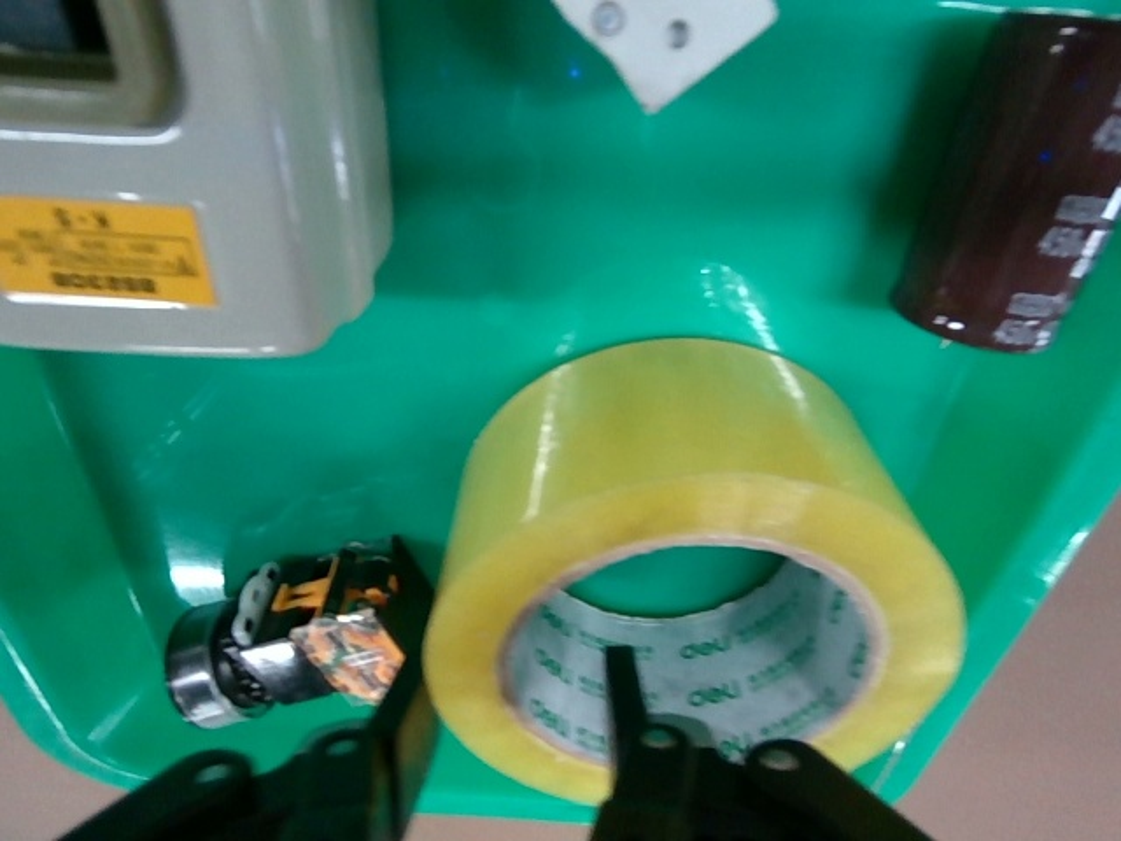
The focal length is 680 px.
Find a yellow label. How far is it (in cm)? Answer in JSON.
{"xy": [63, 246], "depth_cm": 9.1}
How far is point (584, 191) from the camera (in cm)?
13.4
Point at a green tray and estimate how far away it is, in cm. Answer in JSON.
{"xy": [570, 223], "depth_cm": 13.7}
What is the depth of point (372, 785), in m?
0.106
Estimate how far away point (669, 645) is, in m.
0.194
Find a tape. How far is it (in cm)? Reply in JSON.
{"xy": [643, 451], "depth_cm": 12.0}
